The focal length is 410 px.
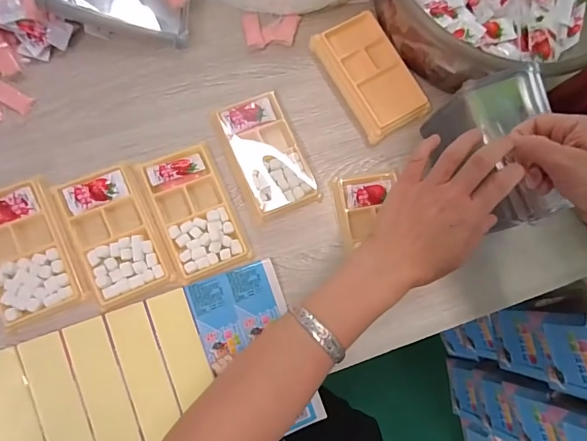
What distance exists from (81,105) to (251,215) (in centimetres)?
21.6

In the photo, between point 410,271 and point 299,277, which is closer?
point 410,271

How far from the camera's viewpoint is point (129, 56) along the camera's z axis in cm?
46.2

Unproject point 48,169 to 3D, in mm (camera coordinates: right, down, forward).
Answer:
(-249, -51, 419)

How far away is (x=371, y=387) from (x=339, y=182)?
0.923m

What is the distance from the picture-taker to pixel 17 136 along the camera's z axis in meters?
0.428

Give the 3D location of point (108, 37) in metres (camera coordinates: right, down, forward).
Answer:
(-0.203, -0.200, 0.460)

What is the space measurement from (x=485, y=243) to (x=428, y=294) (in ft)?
0.281

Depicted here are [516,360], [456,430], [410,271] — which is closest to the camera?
[410,271]

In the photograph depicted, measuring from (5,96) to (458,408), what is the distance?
1151mm

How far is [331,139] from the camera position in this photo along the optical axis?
0.473m

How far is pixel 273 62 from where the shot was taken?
1.590 ft

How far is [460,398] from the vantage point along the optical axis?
1039 millimetres

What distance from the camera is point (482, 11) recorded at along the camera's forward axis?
0.473 metres

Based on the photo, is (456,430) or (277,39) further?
(456,430)

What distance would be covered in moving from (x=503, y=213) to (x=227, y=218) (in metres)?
0.272

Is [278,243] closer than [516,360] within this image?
Yes

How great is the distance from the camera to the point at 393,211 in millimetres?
344

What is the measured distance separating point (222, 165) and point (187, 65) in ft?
0.399

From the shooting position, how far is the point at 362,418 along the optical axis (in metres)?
0.438

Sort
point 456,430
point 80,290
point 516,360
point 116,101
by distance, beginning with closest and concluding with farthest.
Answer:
point 80,290 → point 116,101 → point 516,360 → point 456,430

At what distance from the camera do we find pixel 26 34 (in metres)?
0.434

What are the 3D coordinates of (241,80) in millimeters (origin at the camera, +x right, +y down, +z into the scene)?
(-59, -158, 473)
